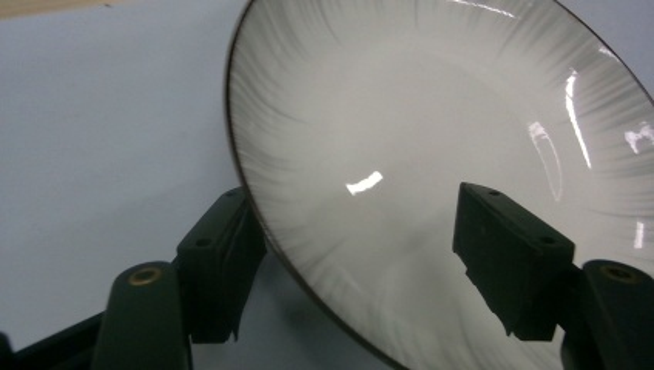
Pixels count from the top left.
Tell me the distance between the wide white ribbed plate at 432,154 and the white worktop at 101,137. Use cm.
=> 11.9 centimetres
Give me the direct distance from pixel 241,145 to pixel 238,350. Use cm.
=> 5.8 centimetres
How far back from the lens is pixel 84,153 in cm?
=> 10.4 centimetres
